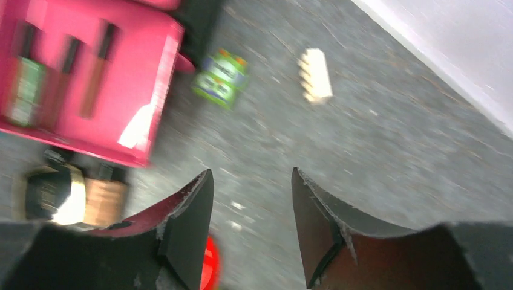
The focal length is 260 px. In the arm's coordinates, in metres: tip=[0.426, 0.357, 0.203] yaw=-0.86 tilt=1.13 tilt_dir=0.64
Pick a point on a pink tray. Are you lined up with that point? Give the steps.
Pink tray: pixel (112, 137)
Going straight down, the gripper lands at: (233, 193)
Gap right in the image ≈ -0.133 m
Gap up in the image ≈ 0.054 m
Image right, in the arm's axes = (cos(yaw), sin(yaw)) = (cos(-0.86), sin(-0.86)) = (0.652, -0.758)
Image up, in the arm's axes = (-sin(yaw), cos(yaw)) = (0.758, 0.652)
Move = gap right * image right + gap up * image up = -0.133 * (0.652, -0.758) + 0.054 * (0.758, 0.652) = (-0.046, 0.136) m
New position = tip + move = (0.426, 0.357) + (-0.046, 0.136) = (0.380, 0.493) m
Length of the move = sqrt((-0.046)^2 + 0.136^2) = 0.144 m
Lined up (within 0.02 m)? 0.144 >= 0.02, so no
